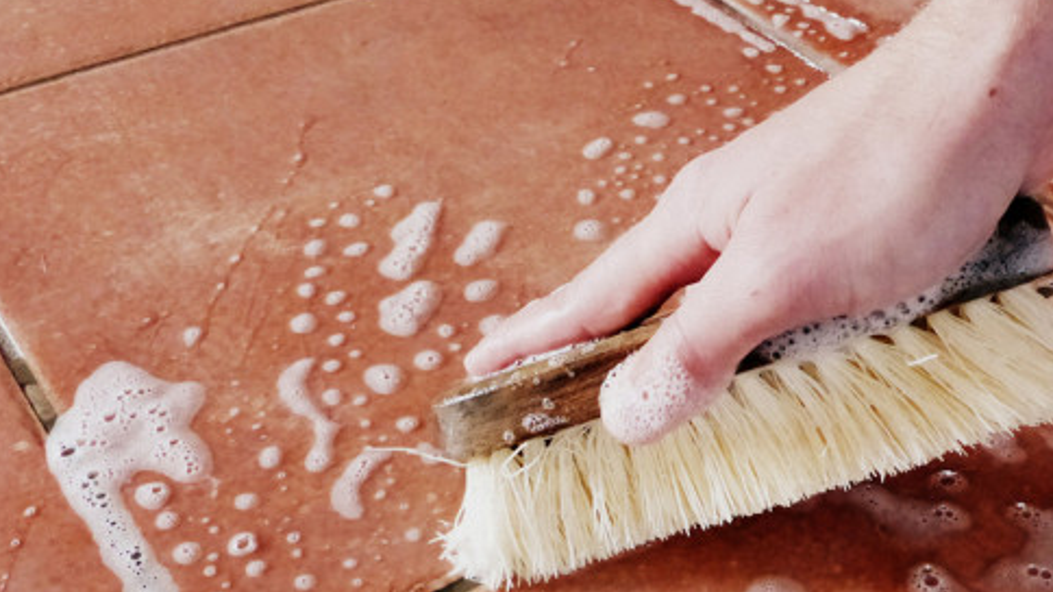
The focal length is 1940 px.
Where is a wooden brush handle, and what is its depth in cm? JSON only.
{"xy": [590, 364], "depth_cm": 54.4}
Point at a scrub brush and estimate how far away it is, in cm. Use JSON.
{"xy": [769, 414], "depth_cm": 56.0}
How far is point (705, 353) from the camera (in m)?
0.532
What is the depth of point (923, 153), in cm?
53.6
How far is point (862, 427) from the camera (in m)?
0.562
